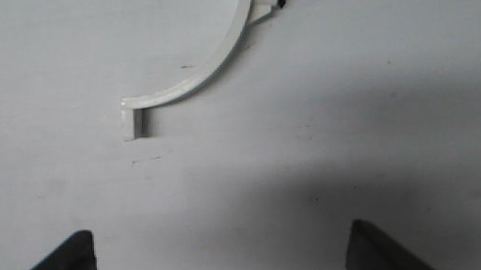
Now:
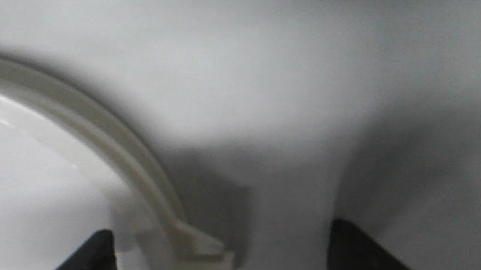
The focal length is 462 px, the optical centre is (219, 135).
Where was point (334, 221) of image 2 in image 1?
on the gripper
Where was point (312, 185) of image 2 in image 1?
out of view
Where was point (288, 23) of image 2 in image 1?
out of view
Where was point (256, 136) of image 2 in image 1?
out of view
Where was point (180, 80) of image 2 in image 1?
out of view
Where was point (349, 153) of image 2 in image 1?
out of view
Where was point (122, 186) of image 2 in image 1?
out of view
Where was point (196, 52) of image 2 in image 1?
out of view
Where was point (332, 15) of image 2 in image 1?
out of view
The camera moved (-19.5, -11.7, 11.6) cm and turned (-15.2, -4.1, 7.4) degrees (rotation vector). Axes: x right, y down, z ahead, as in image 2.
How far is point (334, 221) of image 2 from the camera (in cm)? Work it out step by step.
In image 1: it moves with the camera, so can't triangulate
Depth by eye: about 11.9 cm
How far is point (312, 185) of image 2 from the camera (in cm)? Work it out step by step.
In image 1: out of view, so can't triangulate
Depth by eye: about 11.8 cm
